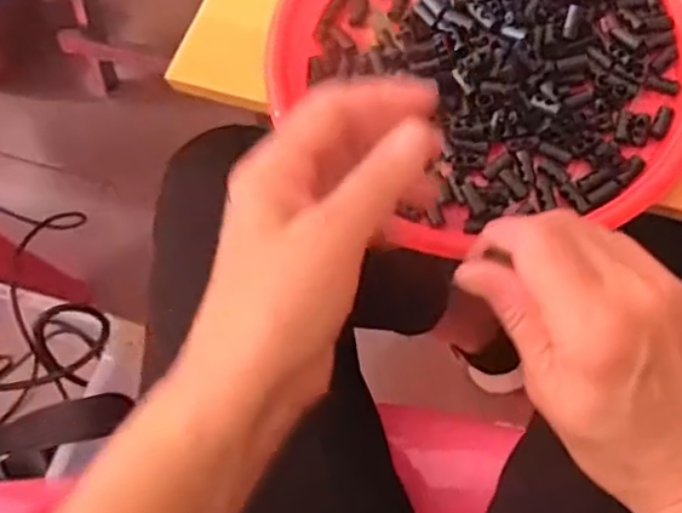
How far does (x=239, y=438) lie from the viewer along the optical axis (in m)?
0.268

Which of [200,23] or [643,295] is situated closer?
[643,295]

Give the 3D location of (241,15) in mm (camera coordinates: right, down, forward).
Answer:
(-57, -152, 470)

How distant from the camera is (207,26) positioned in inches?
18.24

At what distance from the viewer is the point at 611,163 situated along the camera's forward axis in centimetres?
36.7

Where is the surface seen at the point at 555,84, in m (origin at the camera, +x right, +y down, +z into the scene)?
(0.118, -0.094, 0.379)

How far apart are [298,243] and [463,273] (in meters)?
0.063

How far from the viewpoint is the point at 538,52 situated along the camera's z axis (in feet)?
1.234

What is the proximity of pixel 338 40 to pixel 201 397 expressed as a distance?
243mm

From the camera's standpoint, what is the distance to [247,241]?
0.875ft

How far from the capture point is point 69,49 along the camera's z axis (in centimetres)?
98.3

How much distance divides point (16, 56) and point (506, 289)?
0.857 meters

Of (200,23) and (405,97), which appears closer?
(405,97)

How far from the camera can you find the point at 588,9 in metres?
0.388

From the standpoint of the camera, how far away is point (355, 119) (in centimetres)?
29.5

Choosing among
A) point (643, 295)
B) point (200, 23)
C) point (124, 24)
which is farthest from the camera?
point (124, 24)

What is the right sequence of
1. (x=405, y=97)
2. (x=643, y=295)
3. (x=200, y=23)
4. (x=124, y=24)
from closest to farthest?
(x=643, y=295) → (x=405, y=97) → (x=200, y=23) → (x=124, y=24)

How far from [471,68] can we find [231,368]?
0.716 ft

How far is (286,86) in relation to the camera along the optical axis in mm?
408

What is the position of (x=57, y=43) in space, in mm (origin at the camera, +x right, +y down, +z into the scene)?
(-335, -266, 973)

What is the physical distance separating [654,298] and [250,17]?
322 mm

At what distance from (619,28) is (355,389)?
0.291 meters

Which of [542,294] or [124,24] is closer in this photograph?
[542,294]
